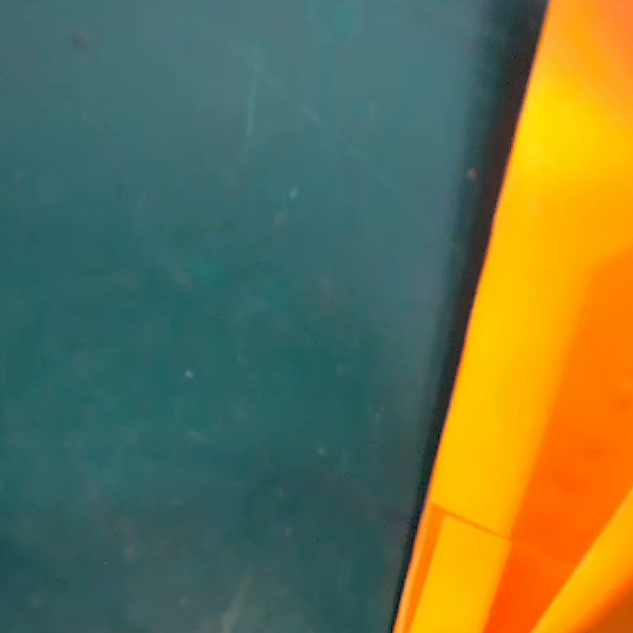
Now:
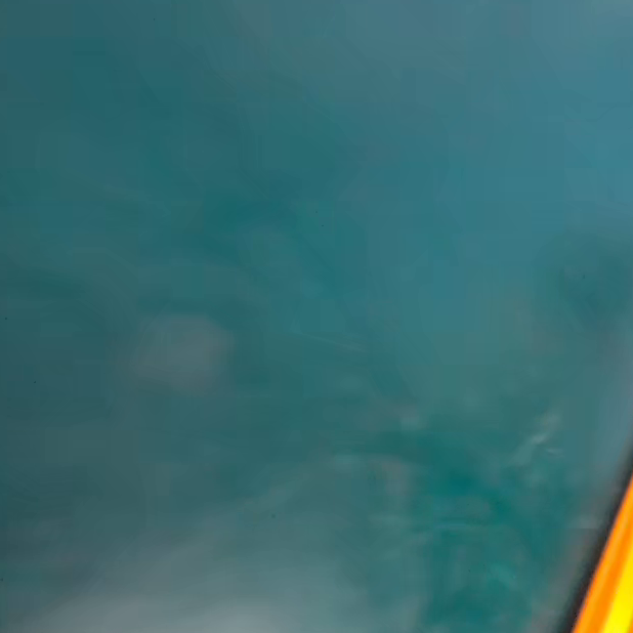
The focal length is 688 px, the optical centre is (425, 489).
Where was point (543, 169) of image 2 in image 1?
[78, 359]
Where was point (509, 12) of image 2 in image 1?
out of view
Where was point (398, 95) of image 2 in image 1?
out of view
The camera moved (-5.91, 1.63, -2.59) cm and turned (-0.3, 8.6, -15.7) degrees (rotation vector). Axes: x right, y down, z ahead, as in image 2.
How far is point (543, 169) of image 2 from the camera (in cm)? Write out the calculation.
Same point in image 1: (78, 359)
Lens distortion: small, but non-square pixels can throw off triangulation
Depth ≈ 9.4 cm
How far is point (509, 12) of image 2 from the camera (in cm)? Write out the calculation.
Same point in image 1: out of view, so can't triangulate
Depth ≈ 8.5 cm
